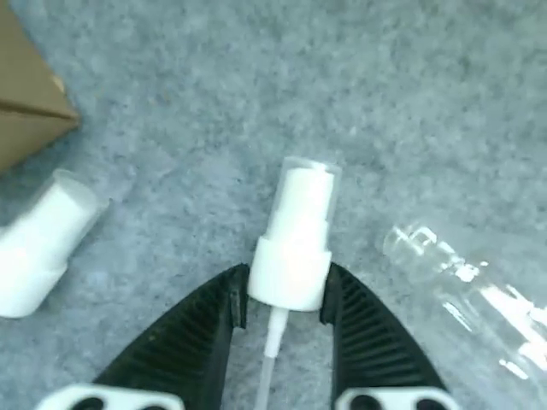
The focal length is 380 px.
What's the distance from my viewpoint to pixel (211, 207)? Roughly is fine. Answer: 5 inches
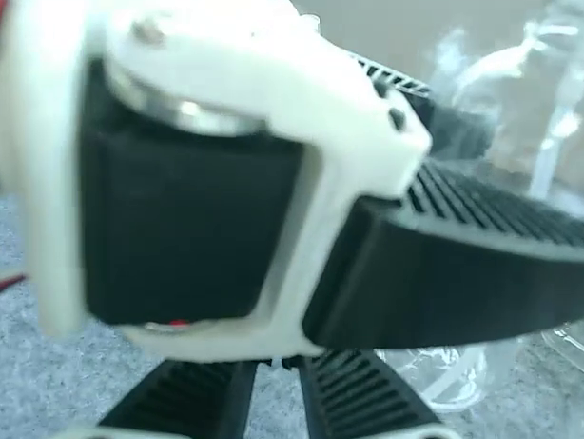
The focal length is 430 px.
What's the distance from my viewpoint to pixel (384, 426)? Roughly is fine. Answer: 3 inches
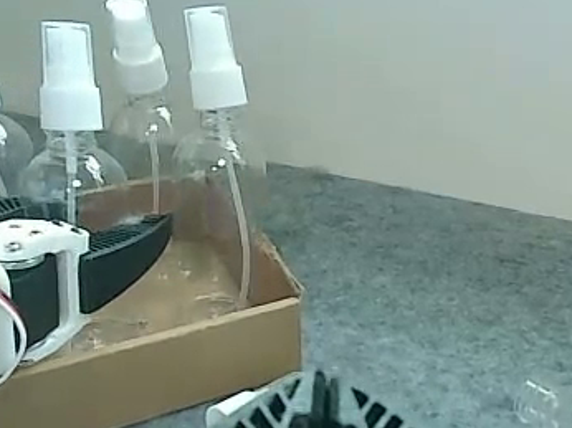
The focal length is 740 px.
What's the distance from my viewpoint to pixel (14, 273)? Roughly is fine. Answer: 11 inches
